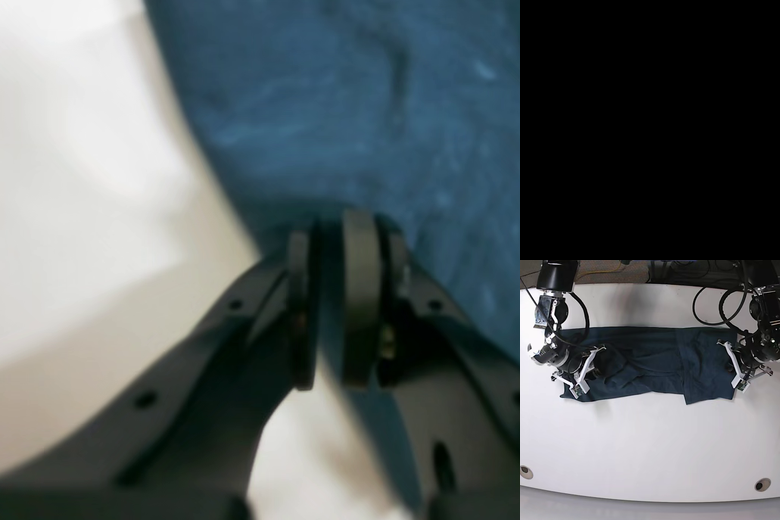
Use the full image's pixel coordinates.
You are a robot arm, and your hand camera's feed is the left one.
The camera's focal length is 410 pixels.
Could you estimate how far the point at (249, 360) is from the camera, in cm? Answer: approx. 7.8 cm
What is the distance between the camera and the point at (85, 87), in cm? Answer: approx. 15.0 cm
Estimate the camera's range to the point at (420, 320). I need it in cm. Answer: approx. 7.6 cm
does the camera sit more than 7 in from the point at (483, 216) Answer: no
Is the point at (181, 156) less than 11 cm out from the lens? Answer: no
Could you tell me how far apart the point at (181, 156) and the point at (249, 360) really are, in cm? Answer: approx. 8.7 cm
